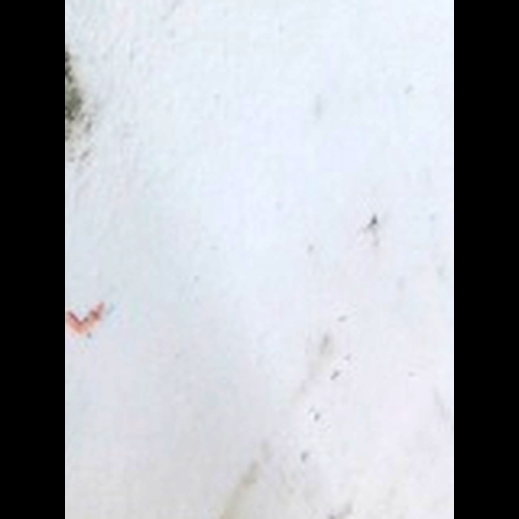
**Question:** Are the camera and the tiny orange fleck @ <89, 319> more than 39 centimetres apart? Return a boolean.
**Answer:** false

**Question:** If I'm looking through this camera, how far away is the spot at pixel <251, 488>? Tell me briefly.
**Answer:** Approximately 23.4 centimetres.

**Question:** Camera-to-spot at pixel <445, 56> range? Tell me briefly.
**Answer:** 30.4 centimetres from the camera.

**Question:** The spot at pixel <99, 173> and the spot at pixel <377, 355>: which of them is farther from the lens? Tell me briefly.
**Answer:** The spot at pixel <377, 355> is the farther one.

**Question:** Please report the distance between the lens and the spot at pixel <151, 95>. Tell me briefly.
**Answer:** It's 17.0 centimetres away.

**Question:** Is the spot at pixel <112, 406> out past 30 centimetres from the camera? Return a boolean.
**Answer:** false

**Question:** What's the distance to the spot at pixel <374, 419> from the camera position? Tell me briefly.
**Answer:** I'd say 29.8 centimetres.

